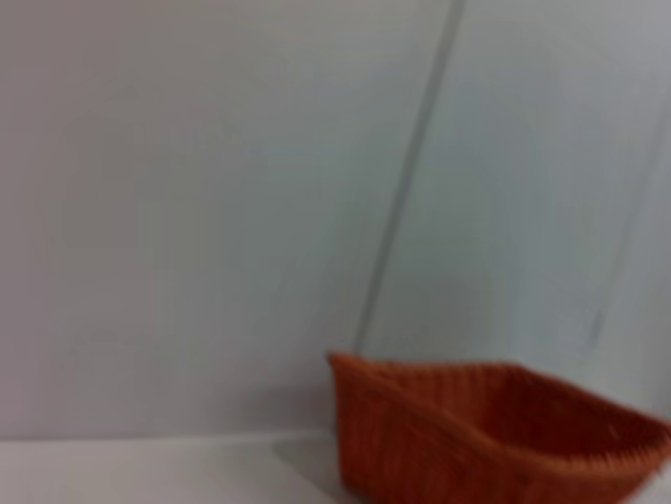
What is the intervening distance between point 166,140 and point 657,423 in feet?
1.632

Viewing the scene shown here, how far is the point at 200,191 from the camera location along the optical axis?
1.556 feet

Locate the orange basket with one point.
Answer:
(494,440)

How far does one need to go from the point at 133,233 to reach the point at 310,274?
0.161 m

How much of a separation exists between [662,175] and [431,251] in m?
0.368

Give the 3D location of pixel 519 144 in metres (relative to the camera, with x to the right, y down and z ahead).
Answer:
(0.194, -0.112, 0.652)

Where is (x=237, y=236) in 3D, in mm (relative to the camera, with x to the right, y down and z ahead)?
(-72, -14, 501)

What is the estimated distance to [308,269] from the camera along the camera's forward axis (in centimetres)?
54.9

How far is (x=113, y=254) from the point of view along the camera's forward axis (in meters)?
0.449

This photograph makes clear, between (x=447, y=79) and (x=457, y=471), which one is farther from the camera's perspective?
(x=447, y=79)

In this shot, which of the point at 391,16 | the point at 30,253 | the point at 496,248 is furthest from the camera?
the point at 496,248

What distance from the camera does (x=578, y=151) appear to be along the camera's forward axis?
27.61 inches

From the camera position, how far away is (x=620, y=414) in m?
0.610

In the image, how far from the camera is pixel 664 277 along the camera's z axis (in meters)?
0.870

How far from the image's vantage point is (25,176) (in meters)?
0.404

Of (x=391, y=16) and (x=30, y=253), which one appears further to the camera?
(x=391, y=16)

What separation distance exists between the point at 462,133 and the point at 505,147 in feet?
0.201

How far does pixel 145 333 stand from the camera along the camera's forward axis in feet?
1.566
